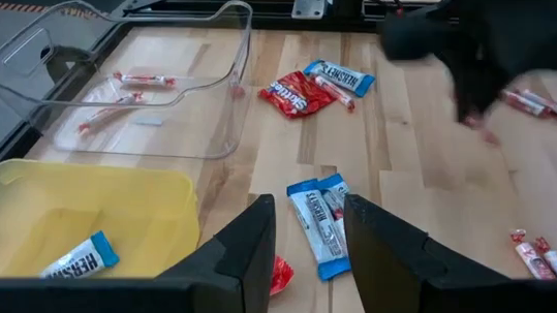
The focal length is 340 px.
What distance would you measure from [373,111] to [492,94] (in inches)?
5.50

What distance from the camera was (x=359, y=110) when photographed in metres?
0.414

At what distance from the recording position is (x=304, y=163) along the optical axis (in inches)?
14.24

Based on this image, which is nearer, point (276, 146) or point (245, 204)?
point (245, 204)

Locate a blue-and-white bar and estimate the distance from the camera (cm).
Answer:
(316,218), 30.1 cm

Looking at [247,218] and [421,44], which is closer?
[247,218]

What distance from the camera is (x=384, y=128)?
1.280 feet

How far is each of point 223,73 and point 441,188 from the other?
0.319 meters

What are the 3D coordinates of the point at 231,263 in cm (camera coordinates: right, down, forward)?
(-0.9, 2.0, 6.3)

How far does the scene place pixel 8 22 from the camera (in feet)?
8.332

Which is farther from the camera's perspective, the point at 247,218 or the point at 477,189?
the point at 477,189

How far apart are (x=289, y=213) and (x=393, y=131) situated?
16.1 centimetres

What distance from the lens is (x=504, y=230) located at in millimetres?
299

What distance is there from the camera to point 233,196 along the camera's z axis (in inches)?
13.34

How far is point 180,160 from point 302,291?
0.194 meters

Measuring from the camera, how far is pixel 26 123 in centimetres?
39.7

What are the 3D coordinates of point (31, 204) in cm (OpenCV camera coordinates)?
(-24.0, 4.6, 32.3)

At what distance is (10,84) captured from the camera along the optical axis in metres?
0.354
